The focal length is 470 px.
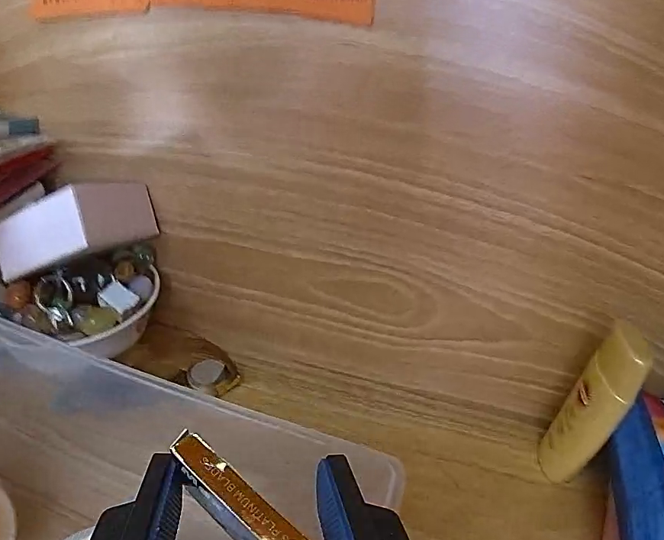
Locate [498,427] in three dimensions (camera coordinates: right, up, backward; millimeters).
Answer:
(112, -97, -284)

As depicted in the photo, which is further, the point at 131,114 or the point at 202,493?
the point at 131,114

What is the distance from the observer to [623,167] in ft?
0.71

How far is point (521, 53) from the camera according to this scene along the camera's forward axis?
20.3 centimetres

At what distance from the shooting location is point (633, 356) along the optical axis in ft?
0.67

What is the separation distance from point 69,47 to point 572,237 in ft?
1.02

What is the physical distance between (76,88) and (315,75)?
5.83 inches

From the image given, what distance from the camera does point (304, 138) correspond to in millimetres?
246

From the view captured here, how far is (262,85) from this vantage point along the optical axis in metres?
0.24

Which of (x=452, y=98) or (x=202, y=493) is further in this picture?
(x=452, y=98)

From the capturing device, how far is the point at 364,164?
24.7cm

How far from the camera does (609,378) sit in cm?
21.6

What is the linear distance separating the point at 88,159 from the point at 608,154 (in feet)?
1.00

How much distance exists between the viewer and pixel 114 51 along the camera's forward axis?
0.24 metres

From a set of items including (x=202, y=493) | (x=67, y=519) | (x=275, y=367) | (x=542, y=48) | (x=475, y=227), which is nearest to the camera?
(x=202, y=493)

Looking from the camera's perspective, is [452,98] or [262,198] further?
[262,198]

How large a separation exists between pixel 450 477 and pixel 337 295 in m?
0.13

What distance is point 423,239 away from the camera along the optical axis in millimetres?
259

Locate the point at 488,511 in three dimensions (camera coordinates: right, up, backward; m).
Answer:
(0.092, -0.127, -0.228)

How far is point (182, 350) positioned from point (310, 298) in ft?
0.28

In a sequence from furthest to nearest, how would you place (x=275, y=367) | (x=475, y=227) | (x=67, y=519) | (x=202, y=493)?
1. (x=275, y=367)
2. (x=475, y=227)
3. (x=67, y=519)
4. (x=202, y=493)

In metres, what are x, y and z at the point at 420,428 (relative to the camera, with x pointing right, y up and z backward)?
(0.056, -0.094, -0.274)

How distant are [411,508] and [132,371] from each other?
0.16 m
